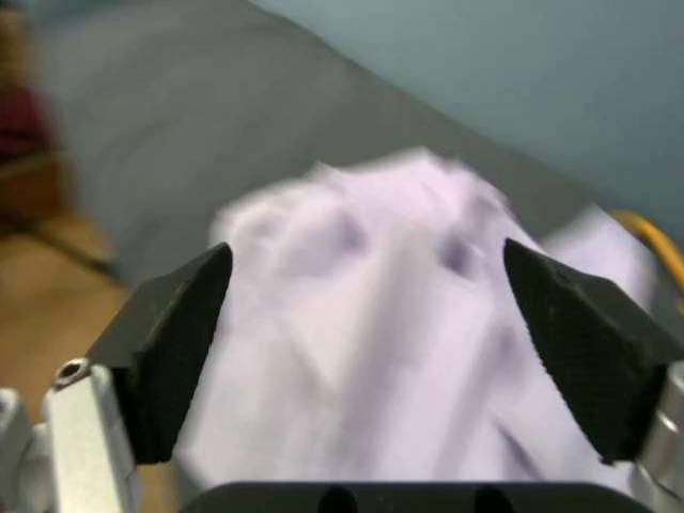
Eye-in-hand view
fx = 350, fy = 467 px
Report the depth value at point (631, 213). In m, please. 0.490
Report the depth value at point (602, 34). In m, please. 0.452
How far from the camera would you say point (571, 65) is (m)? 0.492
